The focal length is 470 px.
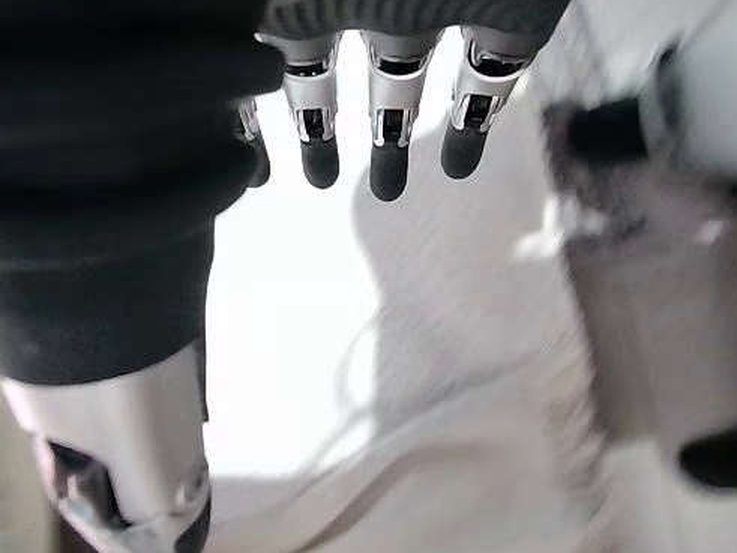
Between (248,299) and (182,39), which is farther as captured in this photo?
(248,299)

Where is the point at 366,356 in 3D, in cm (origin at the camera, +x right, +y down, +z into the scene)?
(-0.1, 5.8, 33.9)

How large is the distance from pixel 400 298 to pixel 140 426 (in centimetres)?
27.8

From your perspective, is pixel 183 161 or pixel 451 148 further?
pixel 451 148

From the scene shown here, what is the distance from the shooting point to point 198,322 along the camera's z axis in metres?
0.077

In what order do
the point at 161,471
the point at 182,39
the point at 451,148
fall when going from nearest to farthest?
the point at 182,39, the point at 161,471, the point at 451,148

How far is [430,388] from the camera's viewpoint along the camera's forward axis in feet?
1.163

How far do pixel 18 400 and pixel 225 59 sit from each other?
5.9cm

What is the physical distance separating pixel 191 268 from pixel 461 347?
313 millimetres

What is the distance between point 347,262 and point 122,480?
0.259 metres

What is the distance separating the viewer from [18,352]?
0.204 ft

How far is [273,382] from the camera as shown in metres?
0.319

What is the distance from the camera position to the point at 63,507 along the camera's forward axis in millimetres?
74

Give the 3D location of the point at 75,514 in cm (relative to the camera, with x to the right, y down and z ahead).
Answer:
(-5.1, 4.1, 7.5)

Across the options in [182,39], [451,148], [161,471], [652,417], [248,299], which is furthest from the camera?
[652,417]

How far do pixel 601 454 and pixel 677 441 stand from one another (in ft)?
0.823

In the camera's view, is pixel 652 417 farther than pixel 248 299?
Yes

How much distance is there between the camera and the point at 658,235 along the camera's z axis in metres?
0.574

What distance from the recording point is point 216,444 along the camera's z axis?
0.305m

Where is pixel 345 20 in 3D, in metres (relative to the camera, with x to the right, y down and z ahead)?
(-0.004, -0.046, 0.087)

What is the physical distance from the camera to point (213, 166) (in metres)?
0.067

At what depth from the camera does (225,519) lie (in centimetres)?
30.0

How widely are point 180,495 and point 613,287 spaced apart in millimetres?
587
